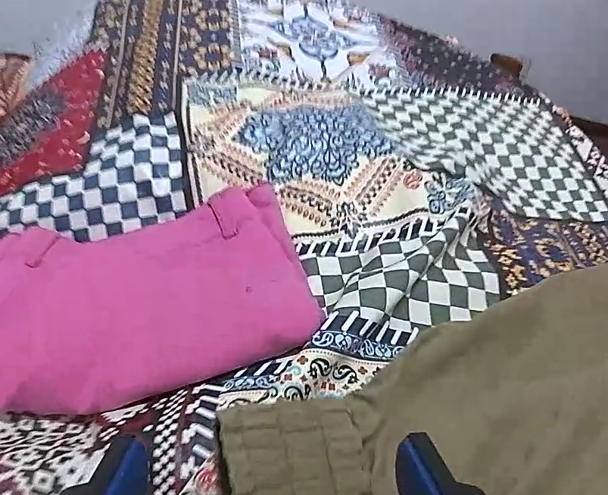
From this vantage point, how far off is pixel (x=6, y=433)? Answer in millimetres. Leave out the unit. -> 214
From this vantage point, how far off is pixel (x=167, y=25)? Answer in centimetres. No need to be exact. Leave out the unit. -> 48
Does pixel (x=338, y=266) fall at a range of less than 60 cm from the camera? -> Yes.
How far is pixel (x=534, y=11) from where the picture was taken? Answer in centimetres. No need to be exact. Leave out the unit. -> 145
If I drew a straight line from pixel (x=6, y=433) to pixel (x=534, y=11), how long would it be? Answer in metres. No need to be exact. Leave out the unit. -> 1.92
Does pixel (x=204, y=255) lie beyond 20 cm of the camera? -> Yes.
